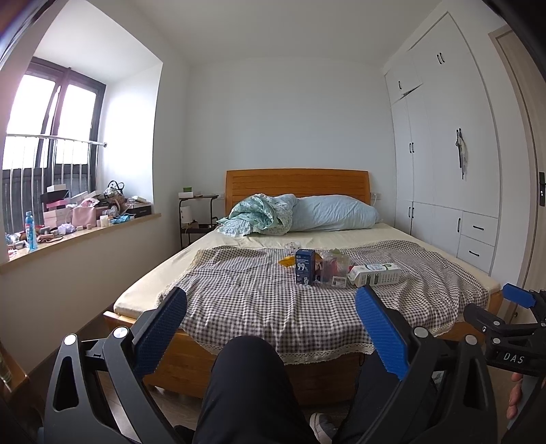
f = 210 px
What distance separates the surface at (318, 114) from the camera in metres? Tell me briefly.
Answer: The depth of the surface at (318, 114) is 2.29 m.
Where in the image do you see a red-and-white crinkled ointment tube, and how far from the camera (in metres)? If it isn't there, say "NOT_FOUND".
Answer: NOT_FOUND
